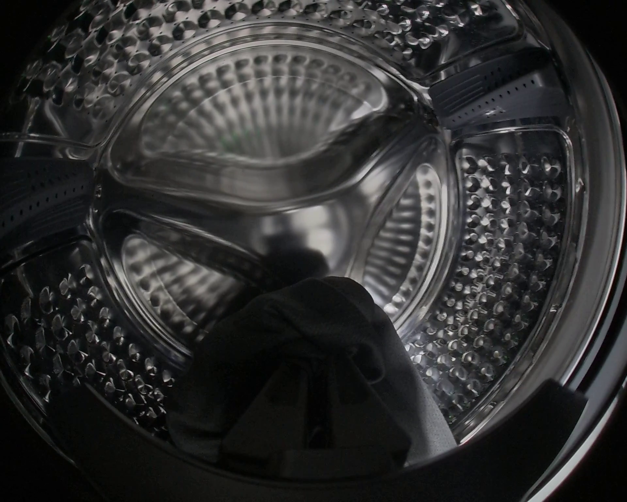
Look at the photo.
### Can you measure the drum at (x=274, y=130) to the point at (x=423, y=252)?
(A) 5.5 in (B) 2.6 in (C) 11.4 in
C

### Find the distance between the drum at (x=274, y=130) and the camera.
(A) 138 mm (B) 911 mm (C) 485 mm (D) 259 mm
A

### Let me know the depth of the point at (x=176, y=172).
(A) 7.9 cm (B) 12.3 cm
B

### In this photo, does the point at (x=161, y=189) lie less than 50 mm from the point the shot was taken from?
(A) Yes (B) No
B

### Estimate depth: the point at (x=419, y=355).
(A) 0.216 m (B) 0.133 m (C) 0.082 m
A

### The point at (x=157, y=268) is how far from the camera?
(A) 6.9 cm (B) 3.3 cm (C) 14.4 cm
C

